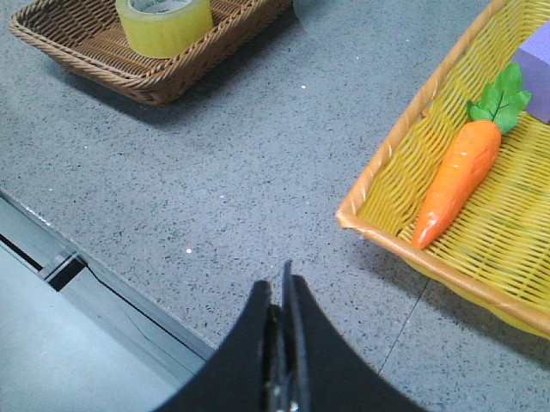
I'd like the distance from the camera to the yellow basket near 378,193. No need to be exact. 32 centimetres
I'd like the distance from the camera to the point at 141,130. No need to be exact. 46 centimetres
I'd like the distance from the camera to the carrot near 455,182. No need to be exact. 34 centimetres
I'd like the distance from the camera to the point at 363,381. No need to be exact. 7 centimetres
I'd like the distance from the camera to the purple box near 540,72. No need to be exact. 38 centimetres
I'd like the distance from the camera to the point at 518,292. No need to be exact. 31 centimetres
